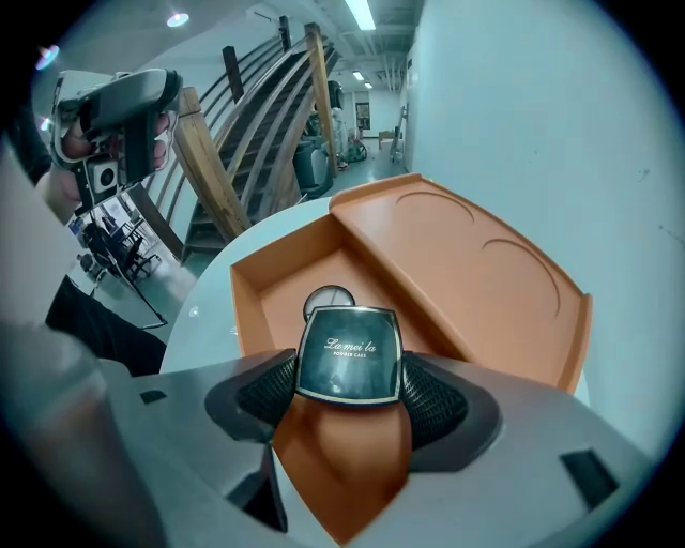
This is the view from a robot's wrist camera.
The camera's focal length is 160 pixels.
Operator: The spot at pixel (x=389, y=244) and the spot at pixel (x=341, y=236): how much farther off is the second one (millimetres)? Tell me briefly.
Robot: 76 mm, approximately.
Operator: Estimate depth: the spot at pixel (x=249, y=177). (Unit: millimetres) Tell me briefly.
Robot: 968 mm.
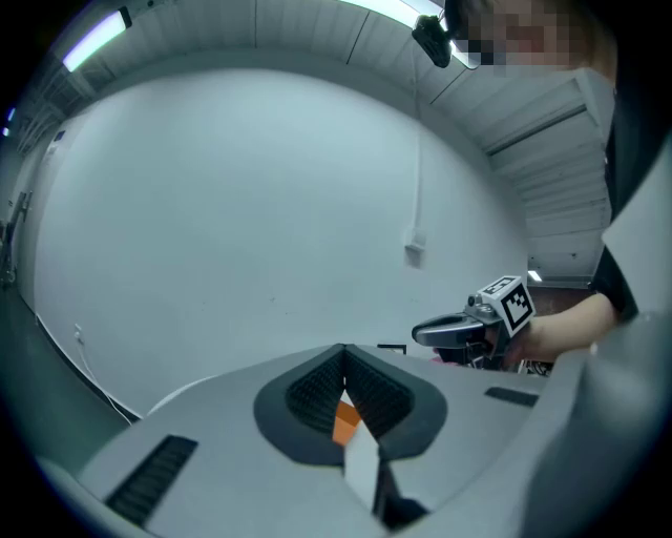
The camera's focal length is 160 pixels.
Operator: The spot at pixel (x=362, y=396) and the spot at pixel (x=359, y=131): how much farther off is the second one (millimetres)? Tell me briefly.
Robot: 557 mm, approximately.
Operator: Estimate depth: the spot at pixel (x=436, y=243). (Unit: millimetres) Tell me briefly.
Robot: 729 mm.
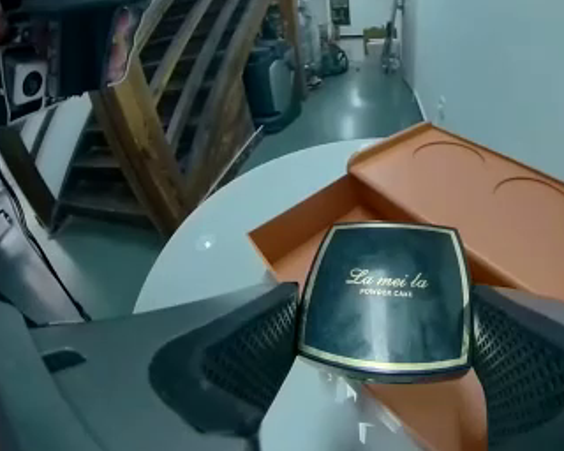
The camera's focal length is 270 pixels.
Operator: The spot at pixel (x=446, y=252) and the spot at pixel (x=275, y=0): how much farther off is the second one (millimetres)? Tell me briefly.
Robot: 2078 mm, approximately.
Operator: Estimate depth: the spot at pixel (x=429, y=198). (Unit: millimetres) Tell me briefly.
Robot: 212 mm.
